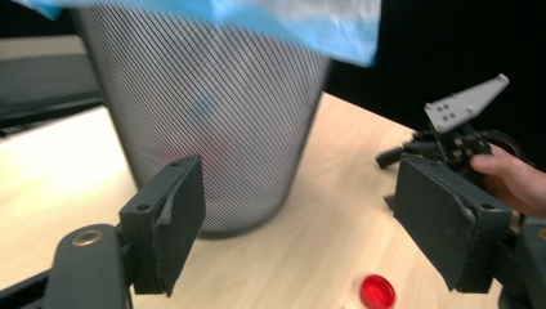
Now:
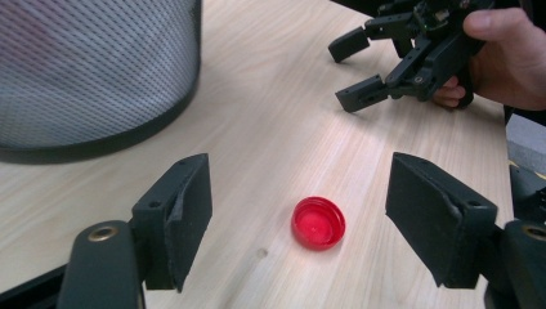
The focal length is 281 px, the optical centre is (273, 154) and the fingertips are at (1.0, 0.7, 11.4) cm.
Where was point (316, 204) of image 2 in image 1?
[375, 279]
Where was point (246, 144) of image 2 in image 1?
[324, 233]
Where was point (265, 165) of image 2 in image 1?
[338, 248]
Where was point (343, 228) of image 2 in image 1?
[394, 298]
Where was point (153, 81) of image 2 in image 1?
[262, 187]
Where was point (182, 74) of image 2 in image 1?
[281, 182]
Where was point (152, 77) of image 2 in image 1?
[262, 185]
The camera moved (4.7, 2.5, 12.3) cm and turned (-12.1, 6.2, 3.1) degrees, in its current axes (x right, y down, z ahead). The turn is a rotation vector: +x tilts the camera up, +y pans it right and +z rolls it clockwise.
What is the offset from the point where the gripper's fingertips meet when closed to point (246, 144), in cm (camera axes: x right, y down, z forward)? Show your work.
Match in image 1: (324, 233)
Lens distortion: small
Corrected for the turn = (324, 233) rotated by (12.1, -6.2, -3.1) degrees = (294, 169)
Parallax in x = 294 - 246 = 48 px
Pixels from centre = 294 - 273 = 21 px
Depth = (focal length * move right - pixels from centre * move ahead) / parallax = (281 * 4.7 - 21 * 12.3) / 48 = (1320.7 - 258.3) / 48 = 1062.4 / 48 = 22.1 cm
Right of the camera = (x - centre x) * depth / focal length = (246 - 273) * 22.1 / 281 = -2.1 cm
Down from the camera = (y - centre y) * depth / focal length = (144 - 154) * 22.1 / 281 = -0.8 cm
Offset = (right, down, depth) - fingertips = (-2.1, -0.8, 22.1) - (1.0, 0.7, 11.4) = (-3.1, -1.5, 10.7) cm
Is that point where the fingertips would close? no
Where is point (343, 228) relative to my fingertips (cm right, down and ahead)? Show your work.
Match in image 1: (394, 298)
Lens distortion: small, but the shift is too small to rely on once the turn is undone
Depth by eye ≈ 17.4 cm
Right of the camera = (x - centre x) * depth / focal length = (343 - 273) * 17.4 / 281 = 4.3 cm
Down from the camera = (y - centre y) * depth / focal length = (228 - 154) * 17.4 / 281 = 4.6 cm
Offset = (right, down, depth) - fingertips = (4.3, 4.6, 17.4) - (1.0, 0.7, 11.4) = (3.3, 3.9, 6.0) cm
Is that point where the fingertips would close? no
